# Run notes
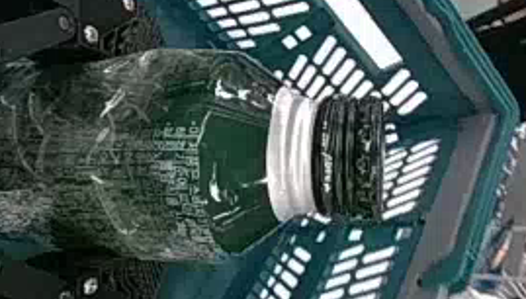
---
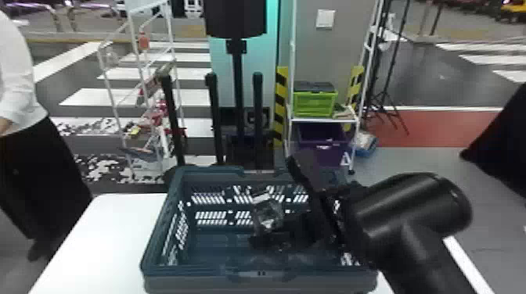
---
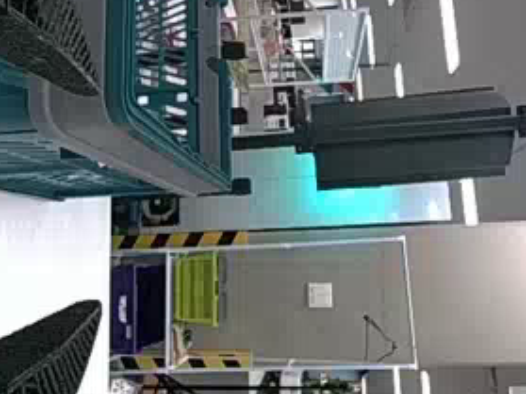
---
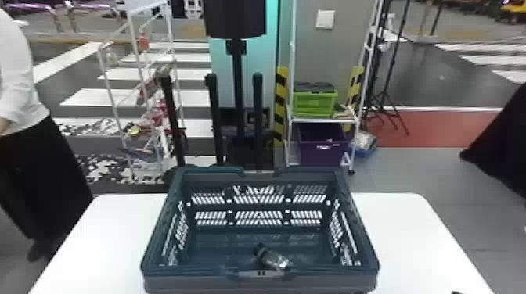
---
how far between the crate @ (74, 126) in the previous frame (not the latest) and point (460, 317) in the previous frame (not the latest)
2179 millimetres
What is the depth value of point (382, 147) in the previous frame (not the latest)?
1484 millimetres
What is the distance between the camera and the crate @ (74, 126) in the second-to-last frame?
238 millimetres
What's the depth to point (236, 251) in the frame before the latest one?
2220 millimetres
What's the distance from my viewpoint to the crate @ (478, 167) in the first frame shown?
304 millimetres
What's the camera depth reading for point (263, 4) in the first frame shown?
395 millimetres
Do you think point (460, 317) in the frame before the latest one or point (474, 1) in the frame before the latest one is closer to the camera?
Point (460, 317) in the frame before the latest one
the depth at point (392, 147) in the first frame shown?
414 millimetres
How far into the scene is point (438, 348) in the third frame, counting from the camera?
2011 millimetres
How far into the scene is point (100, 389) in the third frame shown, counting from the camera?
678 millimetres
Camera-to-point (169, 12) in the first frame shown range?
454 millimetres
